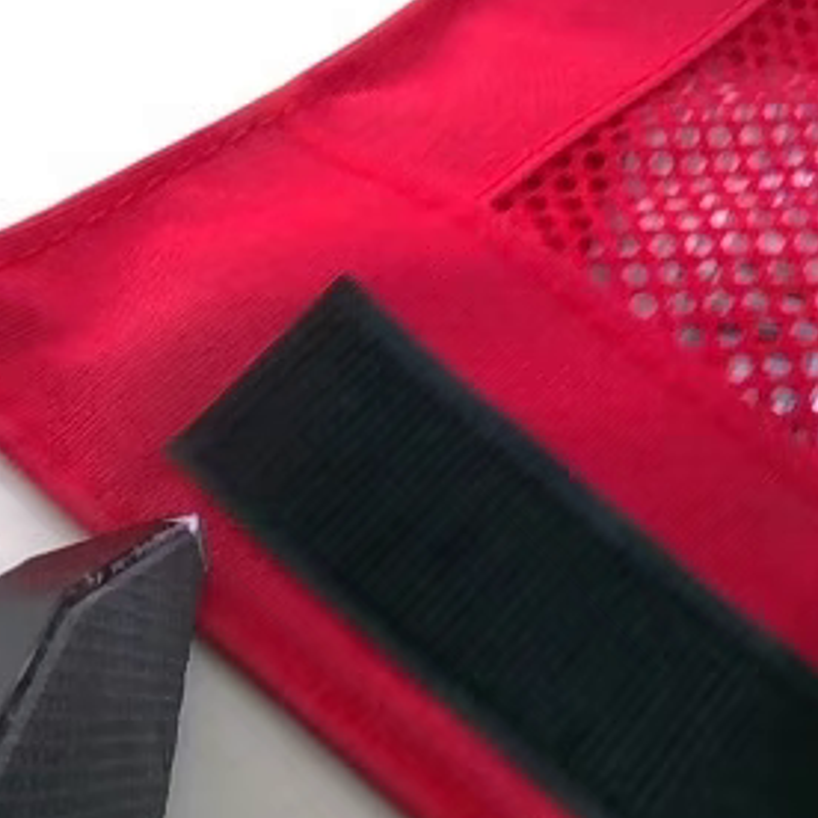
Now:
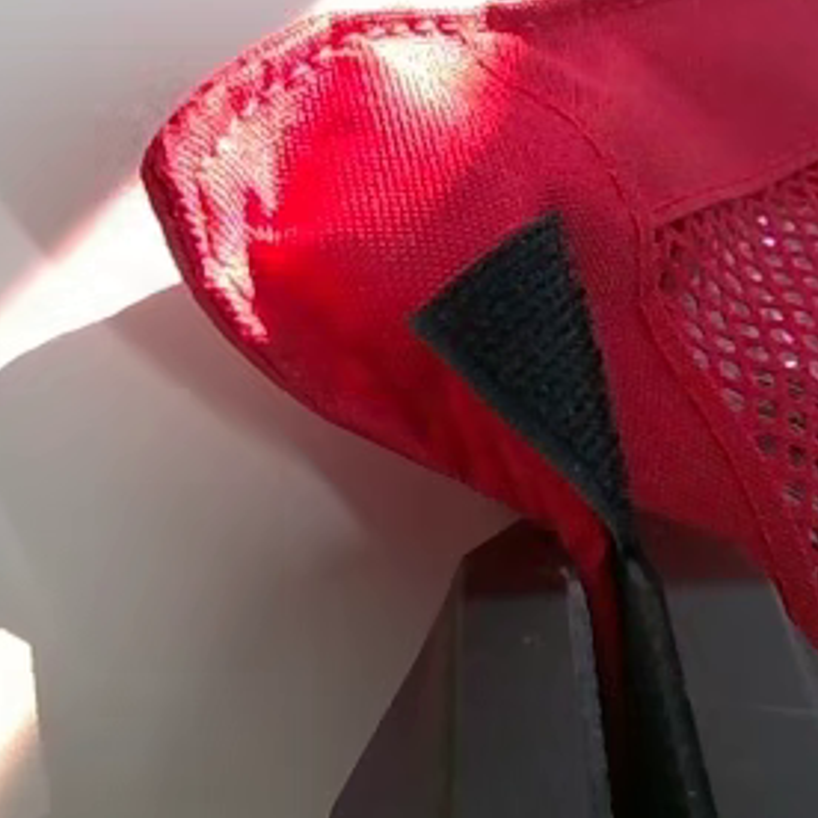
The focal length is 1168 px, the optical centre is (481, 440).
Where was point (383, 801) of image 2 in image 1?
on the gripper
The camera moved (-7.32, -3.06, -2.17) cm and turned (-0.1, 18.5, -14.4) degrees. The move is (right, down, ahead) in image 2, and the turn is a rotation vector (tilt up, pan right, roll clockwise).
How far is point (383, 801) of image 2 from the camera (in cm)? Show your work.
Same point in image 1: it moves with the camera, so can't triangulate
Depth ≈ 6.5 cm
